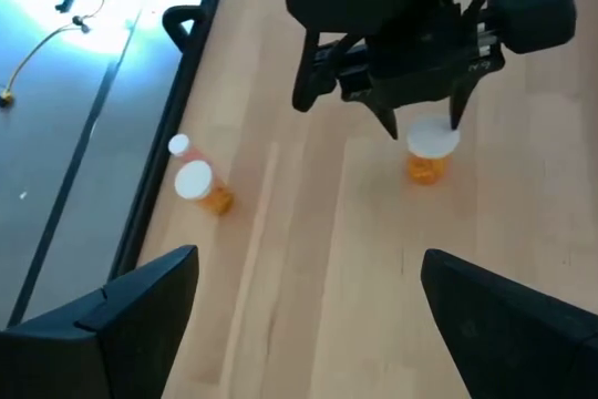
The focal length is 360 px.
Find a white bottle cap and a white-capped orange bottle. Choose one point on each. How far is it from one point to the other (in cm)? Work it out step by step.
White bottle cap: at (178, 145), depth ≈ 41.9 cm
White-capped orange bottle: at (432, 139), depth ≈ 32.5 cm
Difference across the image ≈ 25.7 cm
Depth difference = 41.9 - 32.5 = 9.4 cm
Straight-line distance = sqrt(difference across the image^2 + depth difference^2) = sqrt(25.7^2 + 9.4^2) = 27.4 cm
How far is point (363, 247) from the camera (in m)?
0.375
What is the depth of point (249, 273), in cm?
40.2
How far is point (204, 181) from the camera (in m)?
0.385
